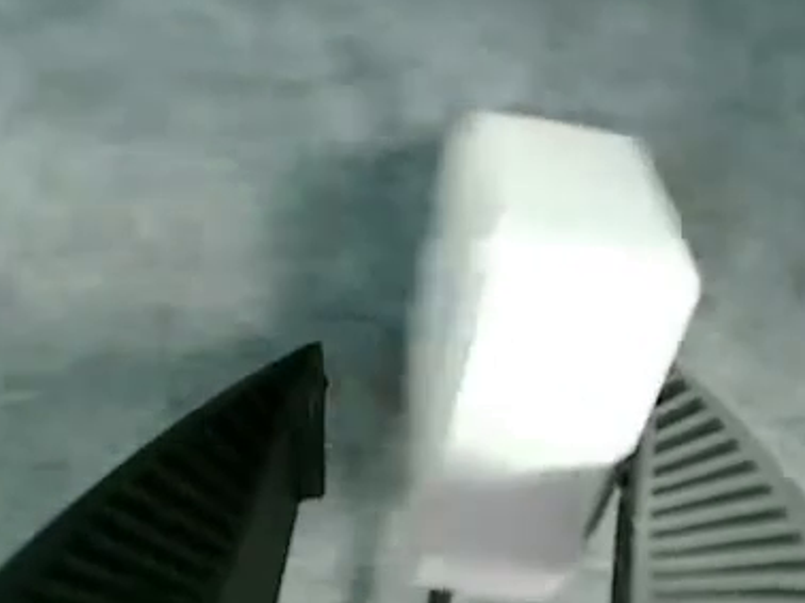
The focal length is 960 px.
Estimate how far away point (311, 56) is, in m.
0.098
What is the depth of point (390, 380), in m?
0.123
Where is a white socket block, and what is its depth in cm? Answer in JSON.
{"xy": [556, 286], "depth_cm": 8.6}
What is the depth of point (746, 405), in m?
0.127
